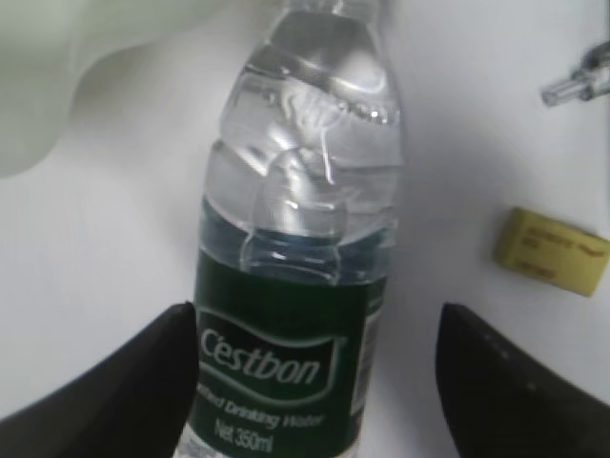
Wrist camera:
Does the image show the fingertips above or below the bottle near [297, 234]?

below

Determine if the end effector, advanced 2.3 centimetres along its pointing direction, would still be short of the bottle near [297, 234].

no

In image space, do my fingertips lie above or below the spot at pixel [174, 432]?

above

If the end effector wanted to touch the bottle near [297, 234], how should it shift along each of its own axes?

0.5 centimetres to the left, 2.8 centimetres up and 1.0 centimetres forward

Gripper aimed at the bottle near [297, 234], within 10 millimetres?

no

